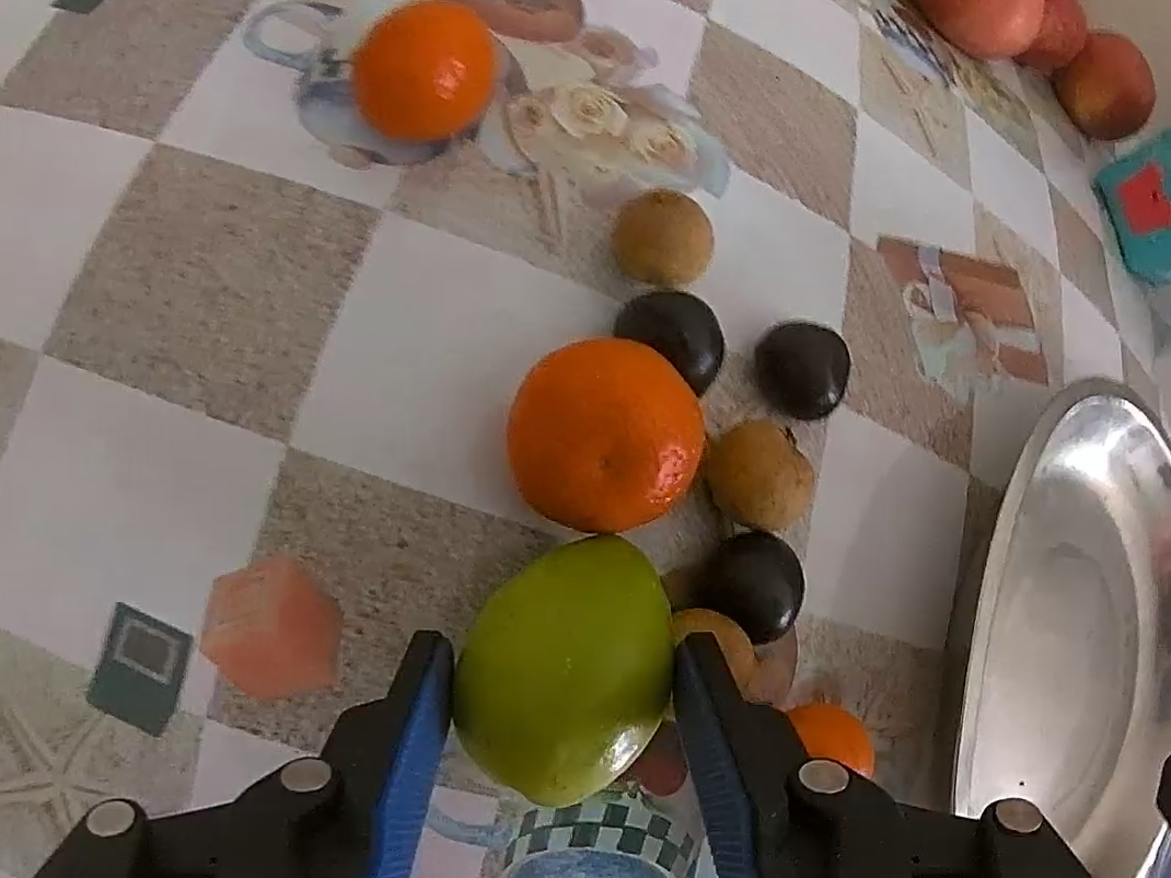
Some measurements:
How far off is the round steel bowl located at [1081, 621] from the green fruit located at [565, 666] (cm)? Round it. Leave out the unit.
25
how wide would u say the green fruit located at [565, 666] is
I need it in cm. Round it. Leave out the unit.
4
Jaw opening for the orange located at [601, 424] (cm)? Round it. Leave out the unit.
4
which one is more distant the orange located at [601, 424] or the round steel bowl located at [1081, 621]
round steel bowl
